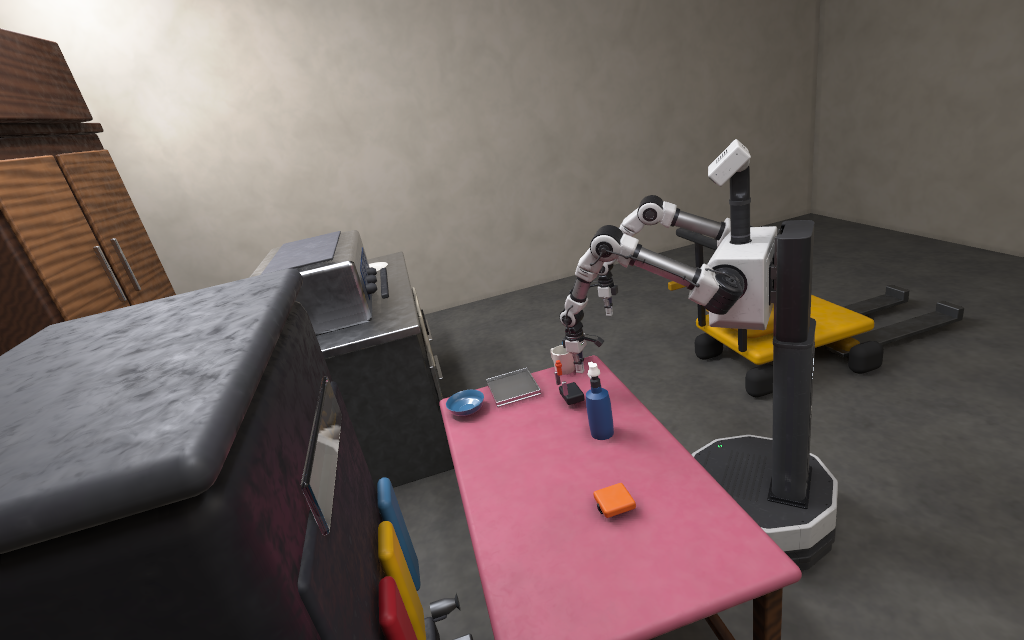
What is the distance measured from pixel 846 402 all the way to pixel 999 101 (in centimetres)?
293.0

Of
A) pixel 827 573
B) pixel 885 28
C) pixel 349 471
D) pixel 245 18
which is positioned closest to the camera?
pixel 349 471

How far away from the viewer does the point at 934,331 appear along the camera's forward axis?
10.753 feet

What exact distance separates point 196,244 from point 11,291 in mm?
2047

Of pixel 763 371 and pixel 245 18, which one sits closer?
pixel 763 371

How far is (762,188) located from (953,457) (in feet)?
12.953

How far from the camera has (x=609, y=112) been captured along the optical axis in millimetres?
4951

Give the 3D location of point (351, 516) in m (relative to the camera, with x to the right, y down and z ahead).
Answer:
(-0.361, 0.442, 1.170)

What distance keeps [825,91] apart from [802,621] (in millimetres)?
5310

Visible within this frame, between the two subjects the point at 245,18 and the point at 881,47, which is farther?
the point at 881,47

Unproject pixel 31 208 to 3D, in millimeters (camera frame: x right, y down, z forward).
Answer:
(-2410, -559, 2610)

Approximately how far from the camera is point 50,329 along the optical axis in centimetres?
122.1

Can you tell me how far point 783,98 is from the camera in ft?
17.496

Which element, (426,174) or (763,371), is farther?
(426,174)

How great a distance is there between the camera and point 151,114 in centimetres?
408.7

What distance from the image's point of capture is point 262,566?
704 mm

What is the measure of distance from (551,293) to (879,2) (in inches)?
149.56

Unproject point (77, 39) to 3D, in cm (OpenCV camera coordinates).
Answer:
(-319.0, -205.9, 382.1)

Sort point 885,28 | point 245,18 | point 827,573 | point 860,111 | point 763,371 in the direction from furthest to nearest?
point 860,111 → point 885,28 → point 245,18 → point 763,371 → point 827,573

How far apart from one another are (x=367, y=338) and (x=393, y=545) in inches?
52.87

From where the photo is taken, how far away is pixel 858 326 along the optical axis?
295.5cm

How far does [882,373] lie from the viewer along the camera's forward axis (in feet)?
9.795

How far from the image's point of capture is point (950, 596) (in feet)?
5.872
